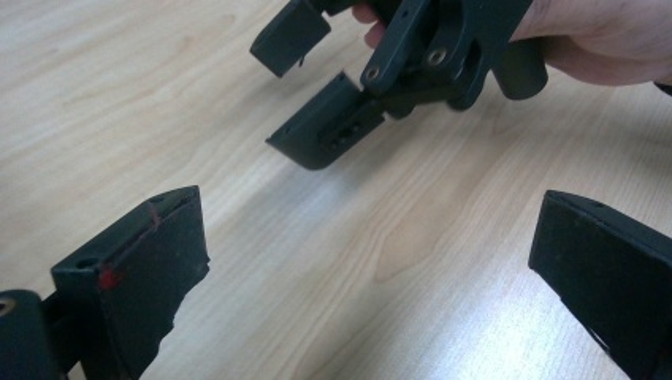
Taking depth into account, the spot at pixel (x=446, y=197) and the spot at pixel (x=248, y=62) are 17 cm apart.
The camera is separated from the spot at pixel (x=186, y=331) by 15 cm.
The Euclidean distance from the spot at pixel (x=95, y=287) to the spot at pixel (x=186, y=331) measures 11 cm.
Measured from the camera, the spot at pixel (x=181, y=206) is 8 cm away.
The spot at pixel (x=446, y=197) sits 20 cm from the camera.
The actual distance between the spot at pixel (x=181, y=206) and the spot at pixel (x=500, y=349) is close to 15 cm.
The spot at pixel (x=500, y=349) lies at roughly 15 cm from the camera.
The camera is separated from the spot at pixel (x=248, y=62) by 25 cm.
